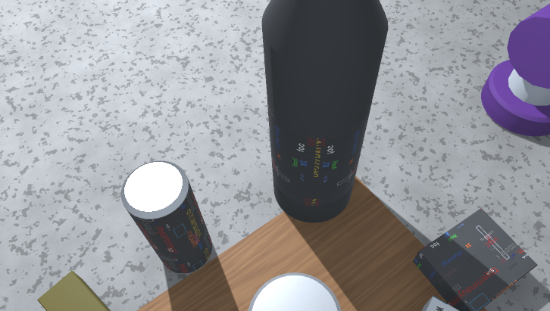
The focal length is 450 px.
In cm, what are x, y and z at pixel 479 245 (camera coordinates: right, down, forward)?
(19.9, 8.8, 42.6)

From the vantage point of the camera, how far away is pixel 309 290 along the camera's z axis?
403mm

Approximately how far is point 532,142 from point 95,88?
0.559 metres

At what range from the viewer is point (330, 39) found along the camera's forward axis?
0.910 ft

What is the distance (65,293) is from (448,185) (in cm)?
40.8

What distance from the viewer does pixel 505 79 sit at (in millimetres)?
539

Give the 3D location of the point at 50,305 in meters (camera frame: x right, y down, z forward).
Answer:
(-0.204, 0.136, 0.413)

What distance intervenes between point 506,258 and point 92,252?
1.356 ft

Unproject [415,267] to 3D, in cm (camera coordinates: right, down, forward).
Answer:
(14.3, 11.4, 44.7)

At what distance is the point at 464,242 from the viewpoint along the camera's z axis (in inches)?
16.84

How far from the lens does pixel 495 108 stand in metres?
0.532

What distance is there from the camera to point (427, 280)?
0.439 m

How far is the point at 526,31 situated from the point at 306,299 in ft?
1.159

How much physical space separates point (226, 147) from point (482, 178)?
300mm

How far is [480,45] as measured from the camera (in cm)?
62.3

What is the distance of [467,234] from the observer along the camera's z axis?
0.433m

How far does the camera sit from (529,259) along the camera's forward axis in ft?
1.364

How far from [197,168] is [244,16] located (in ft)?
0.894

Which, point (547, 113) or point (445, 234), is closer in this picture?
point (445, 234)
